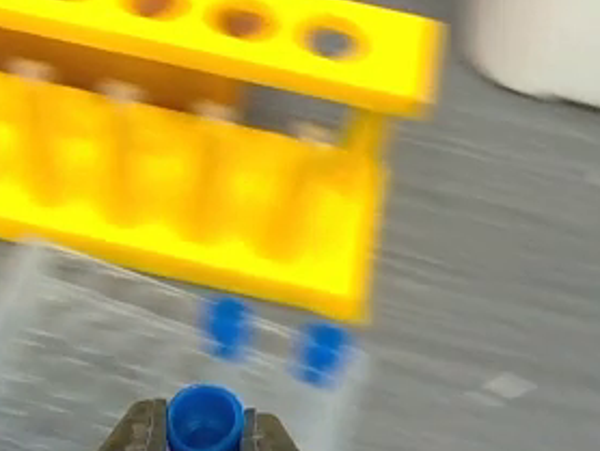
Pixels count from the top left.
Query: Checking: how far is the surface at (553, 309) from my camera right now?
Result: 14 in.
Query: Checking: how far is the surface at (3, 178) from my camera right now?
Result: 13 in.
Query: Checking: how far is the surface at (96, 113) from my camera right now?
Result: 14 in.
Query: Checking: how far is the surface at (24, 160) from my camera right now?
Result: 14 in.
Query: Checking: how far is the surface at (467, 186) from my camera right now?
Result: 16 in.
Query: Checking: how far is the surface at (311, 91) from my camera right now?
Result: 12 in.
Query: From the camera, how far is the surface at (413, 29)?
Result: 12 in.
Query: If you stretched a string from the surface at (553, 309) straight to the surface at (96, 113), how long would it be?
Result: 8 in.
